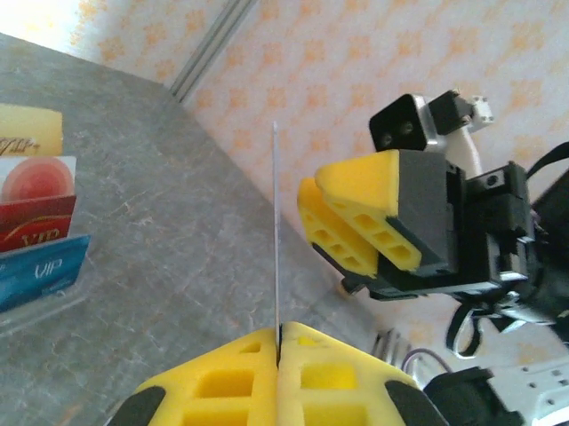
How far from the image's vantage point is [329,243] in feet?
0.62

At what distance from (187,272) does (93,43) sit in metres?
0.48

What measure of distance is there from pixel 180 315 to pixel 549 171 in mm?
578

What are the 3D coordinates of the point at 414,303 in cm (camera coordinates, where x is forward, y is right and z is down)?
(69.6, 26.9, 17.9)

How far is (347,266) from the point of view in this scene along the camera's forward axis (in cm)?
19.7

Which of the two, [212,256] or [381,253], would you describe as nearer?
[381,253]

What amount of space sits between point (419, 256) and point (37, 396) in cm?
25.4

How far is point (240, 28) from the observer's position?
0.78 metres

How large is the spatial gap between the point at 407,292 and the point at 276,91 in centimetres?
65.9

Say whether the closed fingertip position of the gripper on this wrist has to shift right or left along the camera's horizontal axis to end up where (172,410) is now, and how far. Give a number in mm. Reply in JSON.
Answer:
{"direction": "left", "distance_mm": 19}

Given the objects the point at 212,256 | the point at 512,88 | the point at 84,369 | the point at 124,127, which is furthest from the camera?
the point at 512,88

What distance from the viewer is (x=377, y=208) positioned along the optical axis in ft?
0.49

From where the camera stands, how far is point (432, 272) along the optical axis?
0.17m

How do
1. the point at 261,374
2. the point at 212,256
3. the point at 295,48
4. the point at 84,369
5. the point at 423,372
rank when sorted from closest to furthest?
1. the point at 261,374
2. the point at 84,369
3. the point at 212,256
4. the point at 423,372
5. the point at 295,48

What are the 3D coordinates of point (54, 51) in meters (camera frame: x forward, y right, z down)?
(0.573, -0.373, -0.270)

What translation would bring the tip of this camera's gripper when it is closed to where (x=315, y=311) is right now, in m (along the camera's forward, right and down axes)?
(0.456, 0.054, 0.120)

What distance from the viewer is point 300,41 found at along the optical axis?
0.73 metres

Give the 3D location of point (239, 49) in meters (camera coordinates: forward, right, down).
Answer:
(0.789, -0.092, -0.374)

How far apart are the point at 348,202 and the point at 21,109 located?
238 millimetres

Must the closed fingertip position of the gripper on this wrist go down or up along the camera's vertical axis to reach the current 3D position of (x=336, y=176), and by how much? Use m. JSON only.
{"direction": "up", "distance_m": 0.052}

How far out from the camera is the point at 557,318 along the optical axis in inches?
8.91

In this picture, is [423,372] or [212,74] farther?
[212,74]

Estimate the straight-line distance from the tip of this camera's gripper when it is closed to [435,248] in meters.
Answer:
0.09

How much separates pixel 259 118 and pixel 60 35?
1.287ft

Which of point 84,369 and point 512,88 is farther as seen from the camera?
point 512,88

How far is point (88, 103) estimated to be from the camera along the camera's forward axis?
1.737ft

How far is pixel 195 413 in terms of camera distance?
0.196ft
